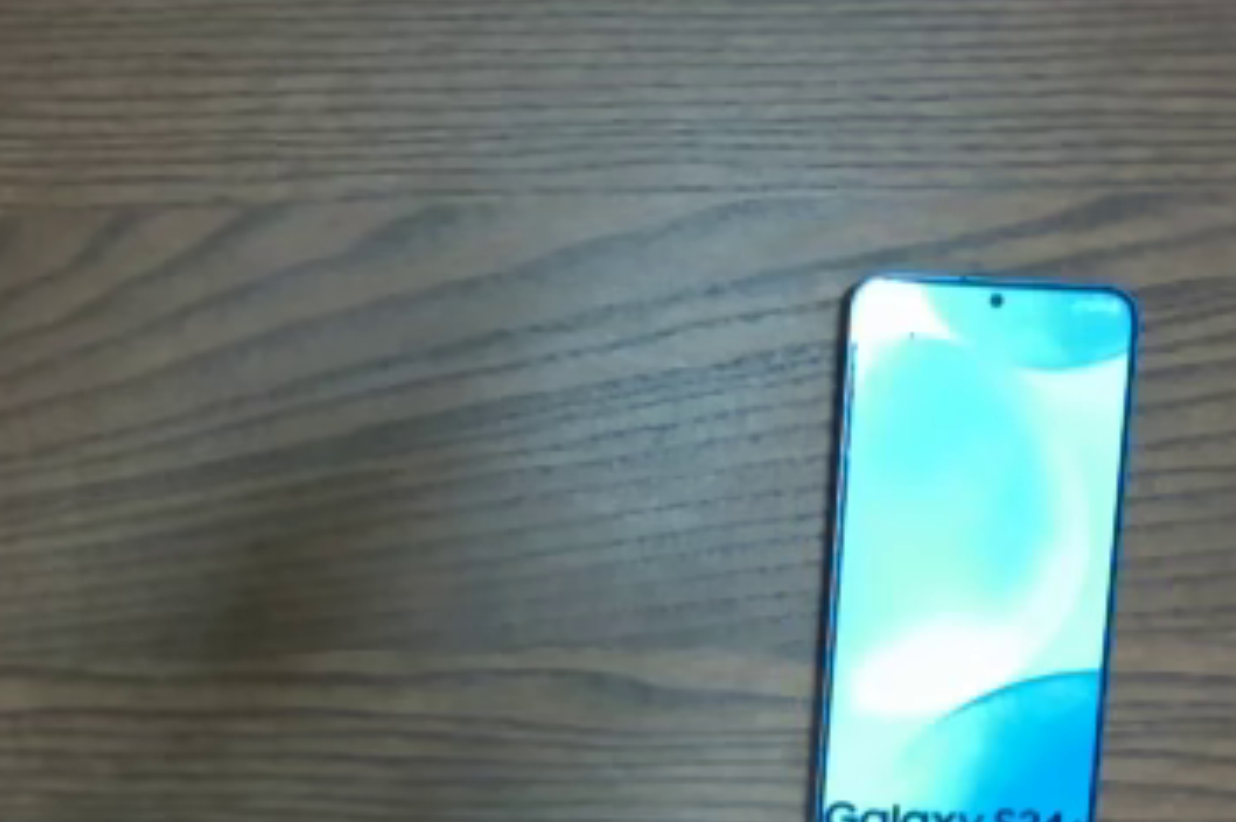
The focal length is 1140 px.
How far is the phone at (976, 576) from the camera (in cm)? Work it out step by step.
Physical size ≈ 7.5 cm
Edges: (832, 567), (1112, 586)
Size in pixels = √((1112 - 832)² + (586 - 567)²) = 281 px
Distance = focal length · physical size / size in pixels = 1140 · 7.5 / 281 = 30.4 cm
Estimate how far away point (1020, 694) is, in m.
0.302
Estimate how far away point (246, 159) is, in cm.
29.8
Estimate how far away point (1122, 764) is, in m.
0.313
